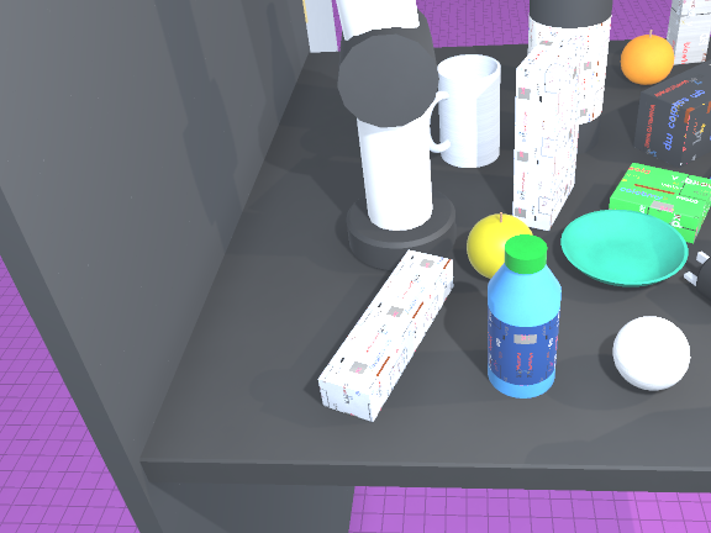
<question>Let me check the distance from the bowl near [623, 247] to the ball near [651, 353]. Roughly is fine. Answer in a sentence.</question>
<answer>The ball near [651, 353] lies at a distance from the bowl near [623, 247] of about 19 centimetres.</answer>
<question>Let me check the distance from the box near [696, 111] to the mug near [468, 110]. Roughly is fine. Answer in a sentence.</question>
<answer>The mug near [468, 110] lies at a distance from the box near [696, 111] of about 24 centimetres.</answer>
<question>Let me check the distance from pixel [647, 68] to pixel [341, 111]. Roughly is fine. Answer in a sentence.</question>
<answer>Pixel [341, 111] lies at a distance from pixel [647, 68] of about 40 centimetres.</answer>
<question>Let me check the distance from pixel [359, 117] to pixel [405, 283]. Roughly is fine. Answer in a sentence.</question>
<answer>Pixel [405, 283] lies at a distance from pixel [359, 117] of about 15 centimetres.</answer>
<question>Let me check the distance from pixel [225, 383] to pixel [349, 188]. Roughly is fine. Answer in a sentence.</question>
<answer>Pixel [349, 188] lies at a distance from pixel [225, 383] of about 30 centimetres.</answer>
